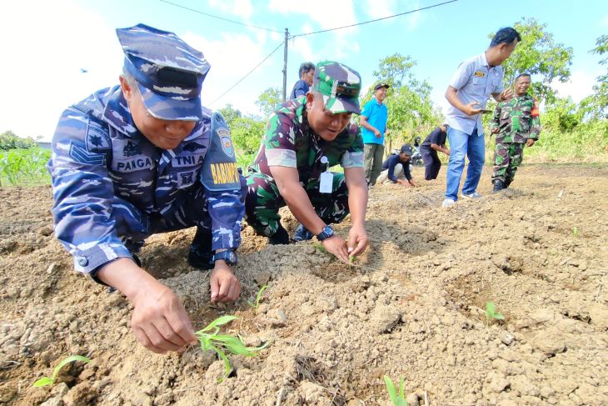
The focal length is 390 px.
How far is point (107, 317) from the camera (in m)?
1.080
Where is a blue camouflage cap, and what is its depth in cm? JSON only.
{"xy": [165, 72], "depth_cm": 90.4}
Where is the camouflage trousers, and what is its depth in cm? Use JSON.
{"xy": [273, 201], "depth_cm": 167.0}
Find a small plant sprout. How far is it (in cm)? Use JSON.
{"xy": [225, 343], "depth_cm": 89.3}
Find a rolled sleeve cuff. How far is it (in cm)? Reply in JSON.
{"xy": [98, 257], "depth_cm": 88.5}
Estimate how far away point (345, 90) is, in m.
1.313
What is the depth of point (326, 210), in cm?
184.3
